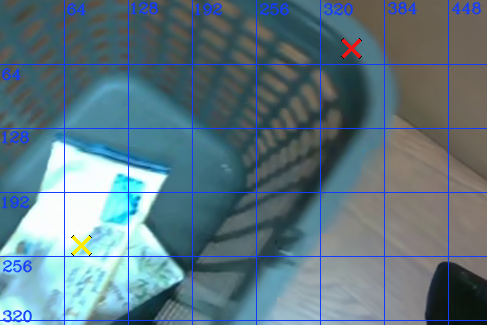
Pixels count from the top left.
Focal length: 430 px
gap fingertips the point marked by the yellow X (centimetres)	36.1
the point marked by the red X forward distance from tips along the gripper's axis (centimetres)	22.6
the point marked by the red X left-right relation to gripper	right
